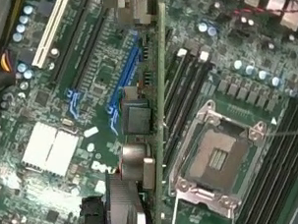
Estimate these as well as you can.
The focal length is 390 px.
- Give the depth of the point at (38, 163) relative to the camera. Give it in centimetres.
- Approximately 36.3 centimetres
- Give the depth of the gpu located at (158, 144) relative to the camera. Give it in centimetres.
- Approximately 12.0 centimetres
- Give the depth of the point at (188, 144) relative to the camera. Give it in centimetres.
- Approximately 39.0 centimetres
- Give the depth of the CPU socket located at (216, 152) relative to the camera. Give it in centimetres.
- Approximately 39.5 centimetres
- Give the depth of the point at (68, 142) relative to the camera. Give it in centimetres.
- Approximately 36.6 centimetres
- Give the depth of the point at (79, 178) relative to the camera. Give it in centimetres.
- Approximately 37.7 centimetres
